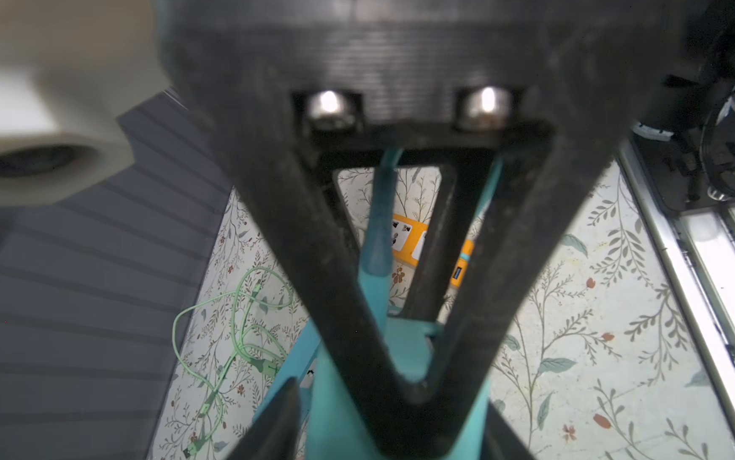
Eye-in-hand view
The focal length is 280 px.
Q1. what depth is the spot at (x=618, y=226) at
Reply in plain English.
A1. The camera sees the spot at (x=618, y=226) at a depth of 25.9 cm.

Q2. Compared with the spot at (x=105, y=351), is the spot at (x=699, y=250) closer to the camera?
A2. Yes

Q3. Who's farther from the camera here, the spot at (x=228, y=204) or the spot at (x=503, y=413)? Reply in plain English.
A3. Ranking the spot at (x=228, y=204) and the spot at (x=503, y=413) by depth, the farther comes out as the spot at (x=228, y=204).

